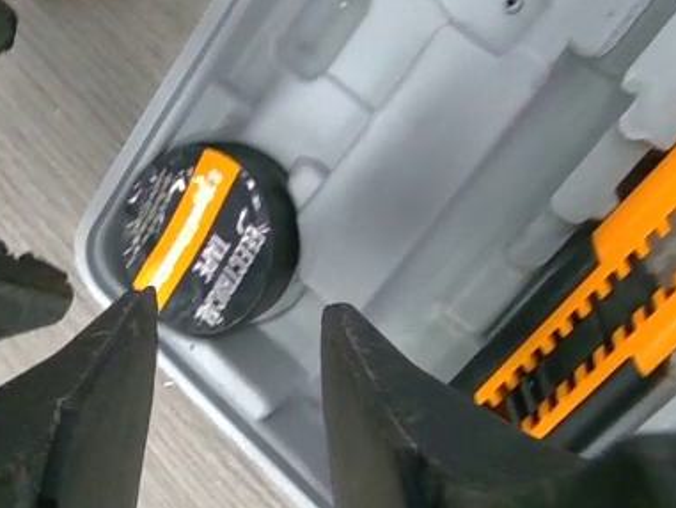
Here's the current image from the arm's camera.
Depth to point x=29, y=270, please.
5 inches.
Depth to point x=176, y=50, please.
8 inches.
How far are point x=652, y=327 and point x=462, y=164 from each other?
2 inches.
